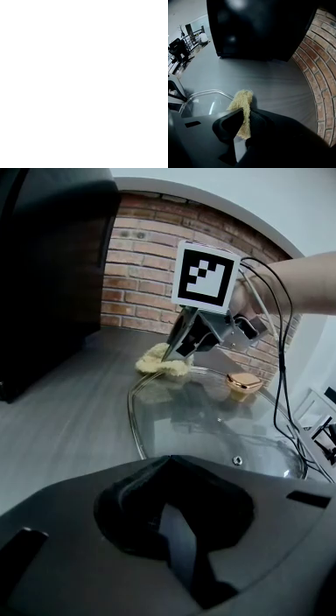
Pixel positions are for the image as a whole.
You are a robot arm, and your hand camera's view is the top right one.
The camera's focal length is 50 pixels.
(1) The scrubber seen at (242, 98) — depth, in cm?
Solution: 11.5
(2) Estimate the distance that separates pixel (264, 93) and pixel (283, 100). Give it in cm.
Solution: 7.8
(3) What's the range from the camera to pixel (283, 100), in cm?
Solution: 16.1
(4) Report the depth value at pixel (264, 93). Give it in cm.
Solution: 16.1
(5) am i right that pixel (265, 67) is further from camera than pixel (242, 71)
Solution: Yes.
